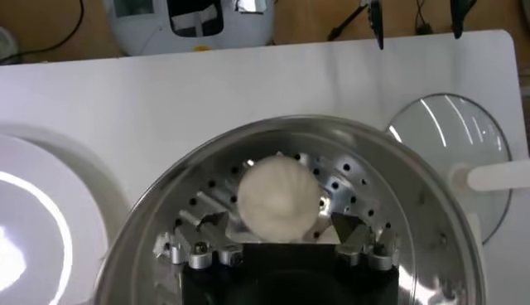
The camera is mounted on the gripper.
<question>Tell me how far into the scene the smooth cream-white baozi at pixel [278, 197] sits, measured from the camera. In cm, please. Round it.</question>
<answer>About 22 centimetres.</answer>
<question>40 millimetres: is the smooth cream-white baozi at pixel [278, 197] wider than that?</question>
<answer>Yes</answer>
